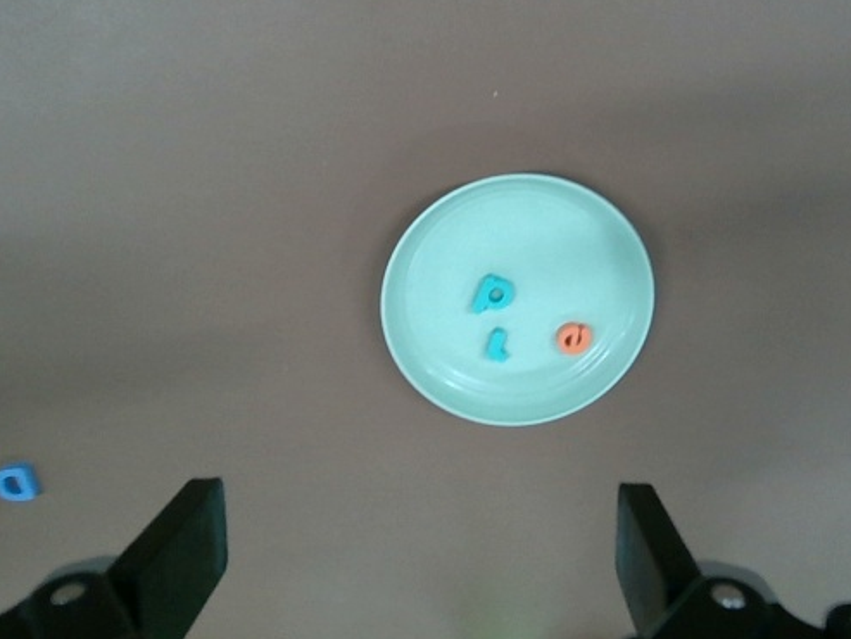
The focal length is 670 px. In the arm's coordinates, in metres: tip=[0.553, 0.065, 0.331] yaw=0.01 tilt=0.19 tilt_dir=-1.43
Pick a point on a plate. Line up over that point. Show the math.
Plate: at (520, 296)
Where the gripper would land: (439, 206)
Error right in the picture ≈ 0.059 m
Error up in the picture ≈ -0.076 m
Picture right, in the arm's axes = (cos(yaw), sin(yaw)) = (cos(0.01), sin(0.01)) = (1.000, 0.010)
Picture up, in the arm's axes = (-sin(yaw), cos(yaw)) = (-0.010, 1.000)
Move = error right * picture right + error up * picture up = 0.059 * (1.000, 0.010) + (-0.076) * (-0.010, 1.000) = (0.060, -0.075) m
New position = tip + move = (0.553, 0.065) + (0.060, -0.075) = (0.613, -0.010) m
Distance to move = sqrt(0.060^2 + (-0.075)^2) = 0.096 m
Lined up to begin with (within 0.02 m)? 0.096 >= 0.02, so no
